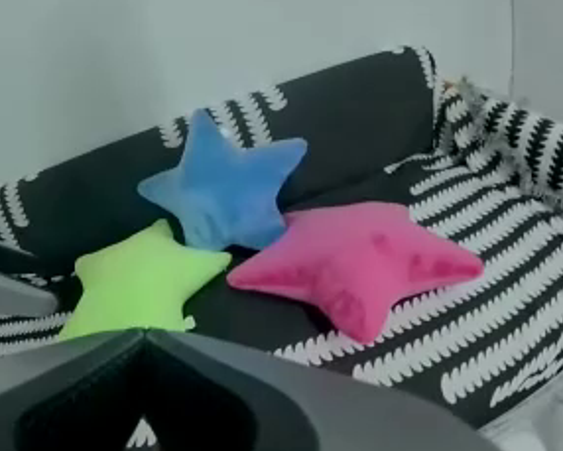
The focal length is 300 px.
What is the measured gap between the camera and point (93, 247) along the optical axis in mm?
671

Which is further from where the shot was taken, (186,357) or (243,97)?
(243,97)

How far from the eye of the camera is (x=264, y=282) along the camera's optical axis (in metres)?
0.515

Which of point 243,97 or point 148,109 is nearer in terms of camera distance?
point 148,109

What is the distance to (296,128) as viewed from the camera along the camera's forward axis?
735 mm

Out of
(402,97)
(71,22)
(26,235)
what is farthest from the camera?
(402,97)

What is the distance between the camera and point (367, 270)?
17.26 inches

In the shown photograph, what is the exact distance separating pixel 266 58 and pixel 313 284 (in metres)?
0.545

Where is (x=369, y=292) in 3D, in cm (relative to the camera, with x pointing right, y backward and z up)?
(11.5, -41.8, -8.6)

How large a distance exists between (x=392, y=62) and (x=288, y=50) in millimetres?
295

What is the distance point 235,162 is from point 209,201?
95 mm

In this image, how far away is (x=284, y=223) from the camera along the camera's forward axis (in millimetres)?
621

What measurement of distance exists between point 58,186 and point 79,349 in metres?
0.721

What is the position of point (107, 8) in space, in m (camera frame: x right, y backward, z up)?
(-0.336, -0.478, 0.477)

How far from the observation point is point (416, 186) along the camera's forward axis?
0.785 meters

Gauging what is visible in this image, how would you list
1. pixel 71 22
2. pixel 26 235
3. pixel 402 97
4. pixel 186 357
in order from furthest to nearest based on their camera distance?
pixel 402 97 > pixel 26 235 > pixel 71 22 > pixel 186 357

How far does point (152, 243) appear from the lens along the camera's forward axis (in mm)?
569

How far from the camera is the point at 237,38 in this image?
642 mm

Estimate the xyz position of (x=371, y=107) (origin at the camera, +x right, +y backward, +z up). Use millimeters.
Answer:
(244, -792, 292)

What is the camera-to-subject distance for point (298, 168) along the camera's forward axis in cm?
76.4

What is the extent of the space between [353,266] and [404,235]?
0.102 meters

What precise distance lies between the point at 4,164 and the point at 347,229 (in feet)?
2.665
